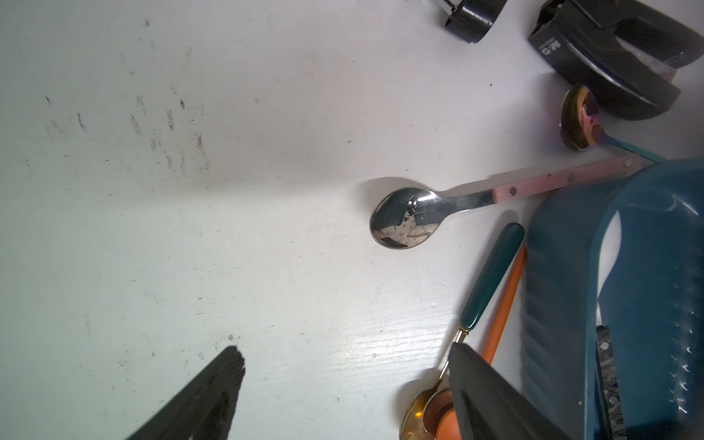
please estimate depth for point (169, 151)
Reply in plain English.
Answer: It's 18 cm away.
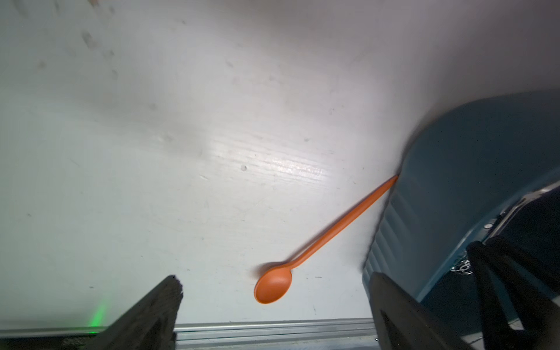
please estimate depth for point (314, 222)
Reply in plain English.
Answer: It's 17 cm away.
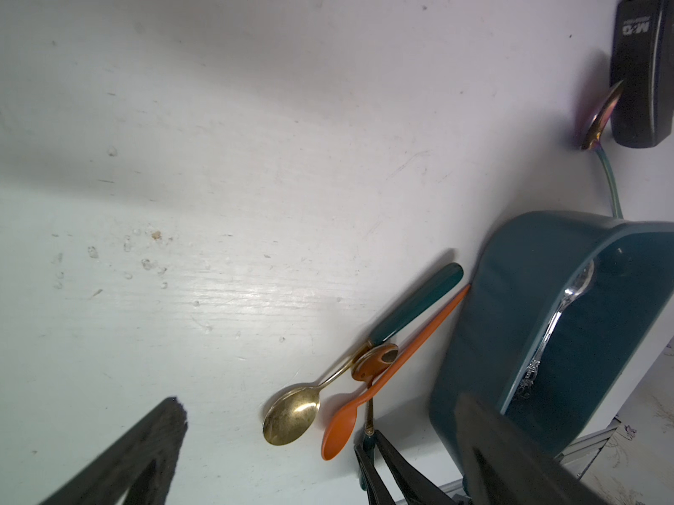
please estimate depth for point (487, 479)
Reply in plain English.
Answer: It's 8 cm away.
